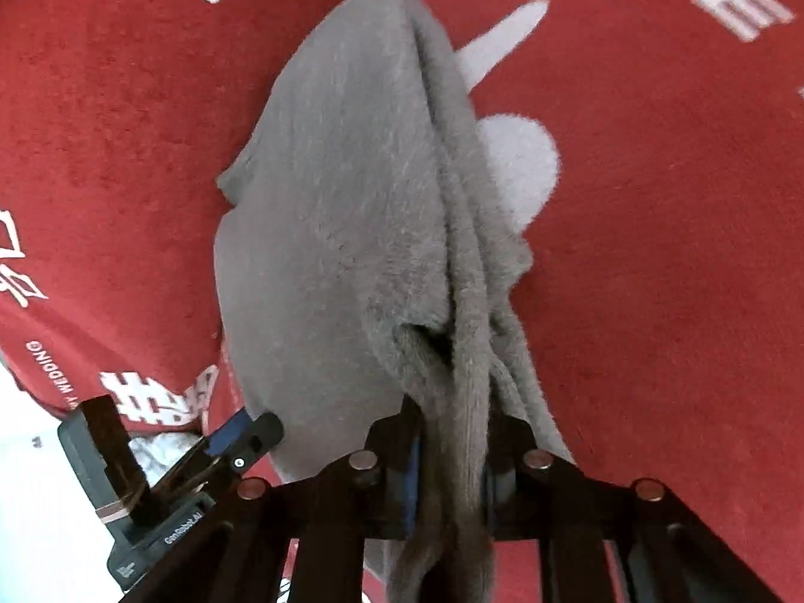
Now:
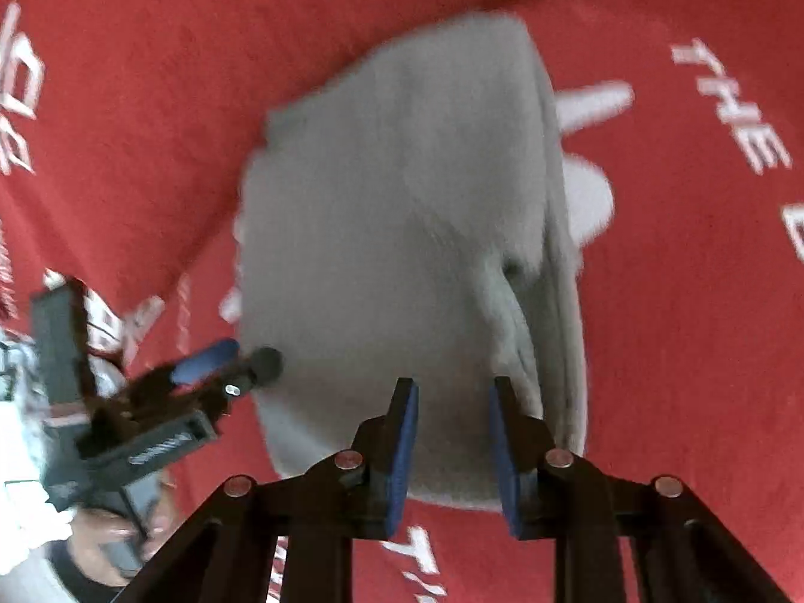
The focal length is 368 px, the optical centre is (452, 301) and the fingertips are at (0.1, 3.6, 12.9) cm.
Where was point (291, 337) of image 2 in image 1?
[277, 404]
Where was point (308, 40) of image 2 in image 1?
[214, 102]
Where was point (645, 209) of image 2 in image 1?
[599, 144]
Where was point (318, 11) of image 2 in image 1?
[206, 72]
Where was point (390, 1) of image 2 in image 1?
[267, 26]
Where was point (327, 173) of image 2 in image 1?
[261, 230]
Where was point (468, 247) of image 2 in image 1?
[367, 296]
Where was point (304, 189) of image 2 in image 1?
[251, 251]
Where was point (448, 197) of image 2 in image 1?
[343, 234]
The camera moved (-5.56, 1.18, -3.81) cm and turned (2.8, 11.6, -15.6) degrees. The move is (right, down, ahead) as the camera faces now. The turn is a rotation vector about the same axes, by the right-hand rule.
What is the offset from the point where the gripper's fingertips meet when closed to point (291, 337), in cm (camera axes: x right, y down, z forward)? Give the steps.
In image 1: (277, 404)
Lens distortion: too large to triangulate
Estimated depth ≈ 19.5 cm
Right of the camera ≈ -9.2 cm
Down from the camera ≈ 2.1 cm
Offset = (right, down, depth) - fingertips = (-9.2, 2.1, 19.5) - (0.1, 3.6, 12.9) = (-9.3, -1.5, 6.6) cm
Between the fingers? no
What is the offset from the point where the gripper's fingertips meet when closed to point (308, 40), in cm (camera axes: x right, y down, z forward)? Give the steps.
In image 1: (214, 102)
Lens distortion: too large to triangulate
Estimated depth ≈ 20.5 cm
Right of the camera ≈ -10.5 cm
Down from the camera ≈ -19.0 cm
Offset = (right, down, depth) - fingertips = (-10.5, -19.0, 20.5) - (0.1, 3.6, 12.9) = (-10.6, -22.6, 7.6) cm
Between the fingers? no
